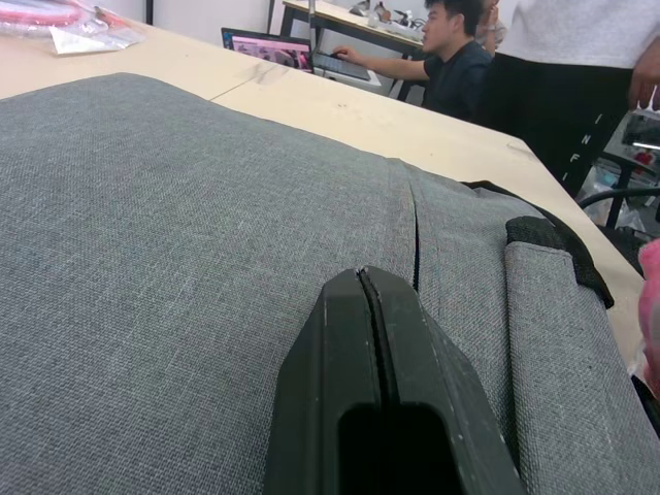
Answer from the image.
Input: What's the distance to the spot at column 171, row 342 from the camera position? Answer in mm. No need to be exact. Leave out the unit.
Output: 87
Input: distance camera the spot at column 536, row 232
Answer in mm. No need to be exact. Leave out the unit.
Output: 146
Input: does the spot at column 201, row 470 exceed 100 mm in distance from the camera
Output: No.
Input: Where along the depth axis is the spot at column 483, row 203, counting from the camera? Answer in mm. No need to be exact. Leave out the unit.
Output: 190
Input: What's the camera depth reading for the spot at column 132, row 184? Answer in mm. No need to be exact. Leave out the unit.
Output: 130
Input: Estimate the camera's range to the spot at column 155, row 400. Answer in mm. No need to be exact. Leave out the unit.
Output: 77
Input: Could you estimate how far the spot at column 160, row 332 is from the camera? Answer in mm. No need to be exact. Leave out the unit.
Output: 88
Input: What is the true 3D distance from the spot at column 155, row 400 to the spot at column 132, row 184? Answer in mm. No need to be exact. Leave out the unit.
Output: 78
